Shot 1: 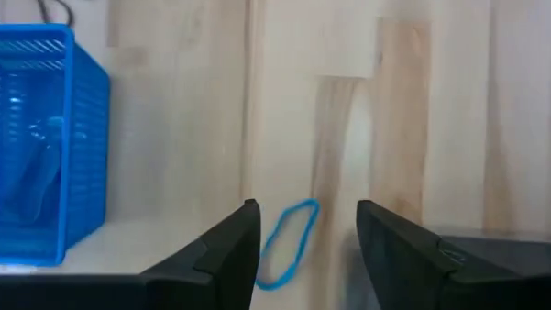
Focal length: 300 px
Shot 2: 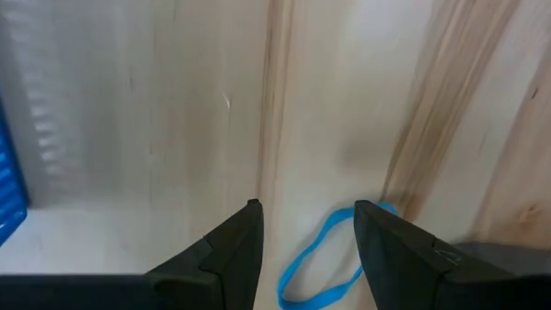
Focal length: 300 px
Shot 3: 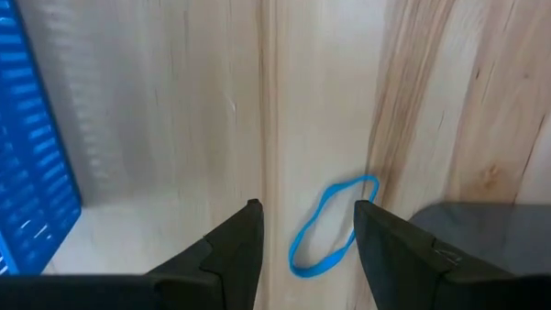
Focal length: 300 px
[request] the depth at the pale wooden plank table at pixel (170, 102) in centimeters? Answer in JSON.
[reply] {"result_cm": 15}
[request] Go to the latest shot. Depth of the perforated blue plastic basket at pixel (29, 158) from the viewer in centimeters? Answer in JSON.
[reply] {"result_cm": 14}
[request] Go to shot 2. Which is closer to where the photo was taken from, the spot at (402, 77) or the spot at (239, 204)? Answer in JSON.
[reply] {"result": "spot at (402, 77)"}
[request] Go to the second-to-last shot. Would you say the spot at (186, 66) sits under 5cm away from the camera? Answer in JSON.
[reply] {"result": false}
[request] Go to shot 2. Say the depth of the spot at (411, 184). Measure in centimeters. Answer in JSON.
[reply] {"result_cm": 13}
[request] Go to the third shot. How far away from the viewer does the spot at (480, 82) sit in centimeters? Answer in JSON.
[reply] {"result_cm": 14}
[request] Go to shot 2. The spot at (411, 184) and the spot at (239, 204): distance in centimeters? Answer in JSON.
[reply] {"result_cm": 8}
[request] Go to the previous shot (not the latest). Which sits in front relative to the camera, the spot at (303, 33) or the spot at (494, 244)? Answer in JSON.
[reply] {"result": "spot at (303, 33)"}
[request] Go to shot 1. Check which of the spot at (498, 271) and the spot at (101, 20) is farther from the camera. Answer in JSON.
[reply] {"result": "spot at (101, 20)"}
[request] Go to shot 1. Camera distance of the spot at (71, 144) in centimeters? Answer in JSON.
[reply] {"result_cm": 19}
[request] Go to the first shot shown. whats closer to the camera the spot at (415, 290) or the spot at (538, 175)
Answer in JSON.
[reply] {"result": "spot at (415, 290)"}
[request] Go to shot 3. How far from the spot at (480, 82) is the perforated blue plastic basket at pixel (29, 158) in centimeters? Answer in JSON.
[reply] {"result_cm": 21}
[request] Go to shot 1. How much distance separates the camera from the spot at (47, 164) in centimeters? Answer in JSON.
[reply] {"result_cm": 24}
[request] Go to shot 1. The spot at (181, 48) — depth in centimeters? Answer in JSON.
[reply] {"result_cm": 24}
